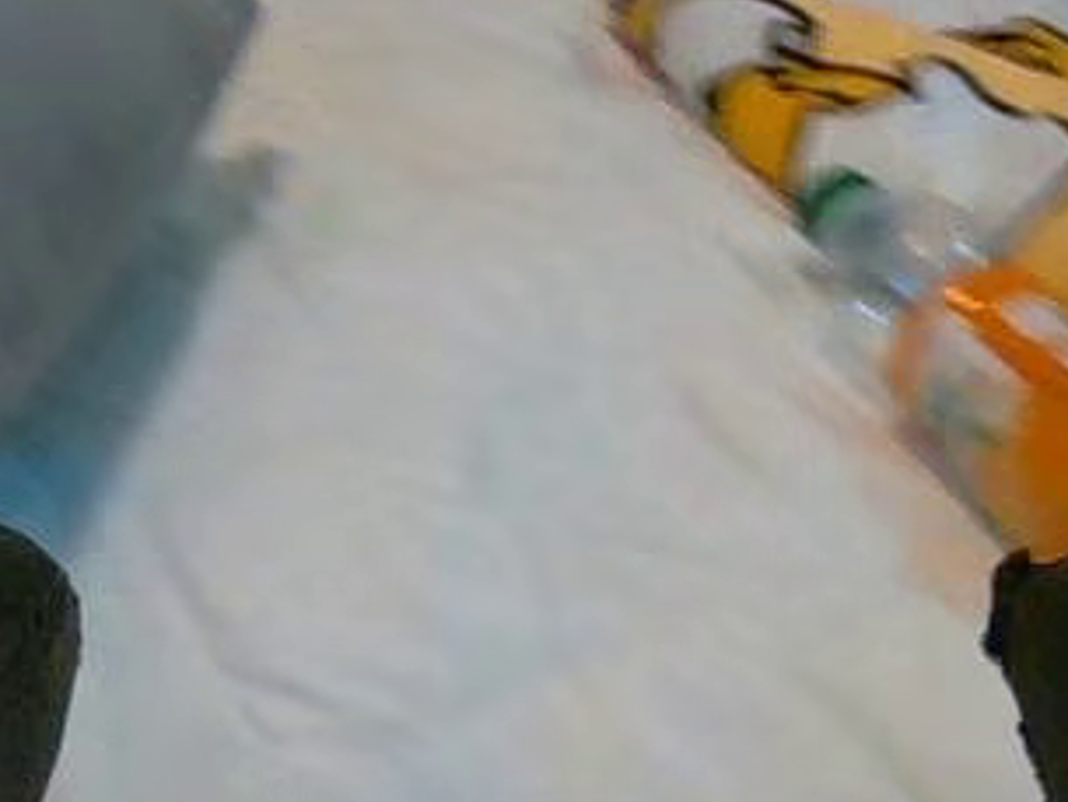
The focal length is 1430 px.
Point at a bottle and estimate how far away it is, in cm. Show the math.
Location: (1066, 446)
Edges: (935, 472), (1067, 313)
Size in the image = √((1067 − 935)² + (472 − 313)²) = 207 px
Physical size ≈ 5.4 cm
Distance from the camera = focal length × physical size / size in the image = 1430 × 5.4 / 207 = 37.3 cm
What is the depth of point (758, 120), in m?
0.533
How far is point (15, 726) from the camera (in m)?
0.090
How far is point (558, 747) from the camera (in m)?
0.339
